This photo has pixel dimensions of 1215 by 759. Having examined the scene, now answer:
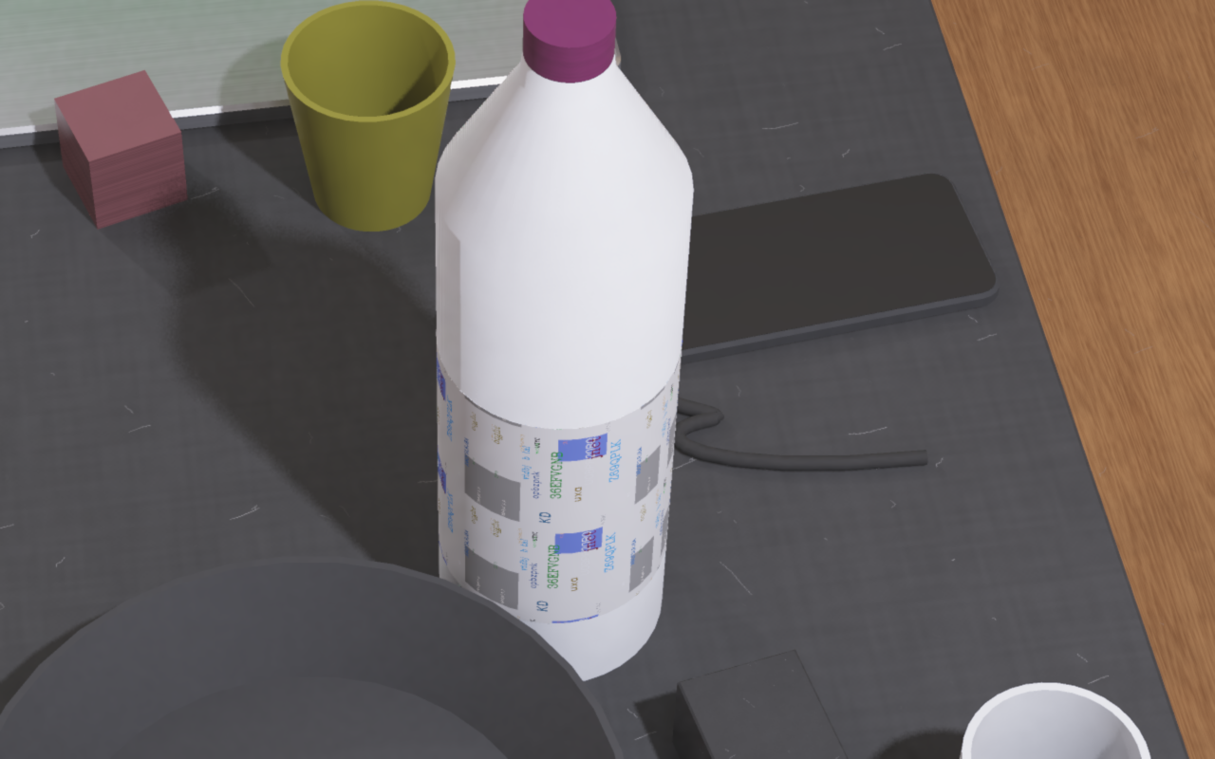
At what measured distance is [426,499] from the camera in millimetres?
1307

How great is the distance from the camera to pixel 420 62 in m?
1.39

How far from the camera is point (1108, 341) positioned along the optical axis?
7.178ft

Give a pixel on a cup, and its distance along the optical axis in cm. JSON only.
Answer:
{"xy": [369, 81], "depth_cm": 140.7}

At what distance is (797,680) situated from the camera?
1.21m

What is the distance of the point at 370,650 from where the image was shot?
1.24 metres

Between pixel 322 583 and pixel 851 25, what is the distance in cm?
42.1

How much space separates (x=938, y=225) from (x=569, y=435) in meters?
0.32

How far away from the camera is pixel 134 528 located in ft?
4.24

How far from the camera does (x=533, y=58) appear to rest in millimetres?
1043

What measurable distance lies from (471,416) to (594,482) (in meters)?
0.05

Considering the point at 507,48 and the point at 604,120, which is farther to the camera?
the point at 507,48

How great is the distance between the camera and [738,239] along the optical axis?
1394mm

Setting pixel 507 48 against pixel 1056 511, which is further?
pixel 507 48

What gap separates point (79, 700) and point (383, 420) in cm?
19.5

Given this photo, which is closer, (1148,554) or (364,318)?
(364,318)

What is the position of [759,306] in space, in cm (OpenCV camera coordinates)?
(6.4, -3.1, 137.0)

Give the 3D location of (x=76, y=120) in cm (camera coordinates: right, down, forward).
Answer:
(-22.7, -11.0, 138.1)
